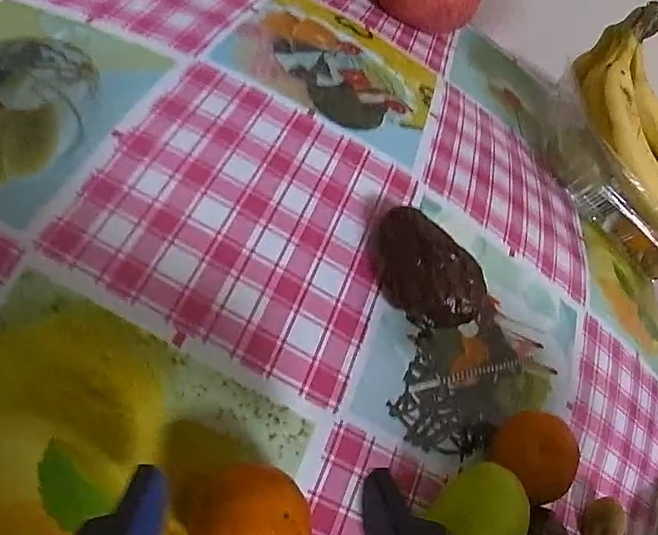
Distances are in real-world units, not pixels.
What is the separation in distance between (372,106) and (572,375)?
0.17 metres

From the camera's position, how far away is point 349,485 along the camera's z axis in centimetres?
15.4

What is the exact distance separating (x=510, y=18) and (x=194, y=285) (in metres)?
0.38

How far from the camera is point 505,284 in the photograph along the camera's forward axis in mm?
231

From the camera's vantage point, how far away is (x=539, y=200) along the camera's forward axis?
0.924 feet

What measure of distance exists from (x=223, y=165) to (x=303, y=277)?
0.06m

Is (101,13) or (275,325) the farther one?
(101,13)

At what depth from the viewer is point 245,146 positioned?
200mm

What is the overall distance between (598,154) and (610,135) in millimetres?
17

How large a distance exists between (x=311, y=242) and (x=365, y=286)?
2.8cm

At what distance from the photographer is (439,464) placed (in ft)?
0.57

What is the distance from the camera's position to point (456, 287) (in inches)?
6.90

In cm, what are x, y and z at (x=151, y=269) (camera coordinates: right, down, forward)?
(-6.0, 0.0, 15.7)

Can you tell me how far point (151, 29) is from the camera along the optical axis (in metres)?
0.21

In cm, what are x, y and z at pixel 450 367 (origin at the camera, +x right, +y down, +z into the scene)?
(5.2, 4.1, 19.7)

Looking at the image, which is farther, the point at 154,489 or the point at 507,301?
the point at 507,301

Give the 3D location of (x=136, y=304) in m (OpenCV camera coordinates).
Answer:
(-0.063, 0.011, 0.149)

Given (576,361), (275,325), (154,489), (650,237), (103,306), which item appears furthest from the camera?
(650,237)

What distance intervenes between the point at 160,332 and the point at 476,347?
0.443 ft

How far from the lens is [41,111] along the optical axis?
166 millimetres

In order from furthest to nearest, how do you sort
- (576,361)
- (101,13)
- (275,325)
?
(576,361) → (101,13) → (275,325)

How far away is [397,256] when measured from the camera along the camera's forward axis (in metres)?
0.19

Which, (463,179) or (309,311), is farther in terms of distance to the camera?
(463,179)
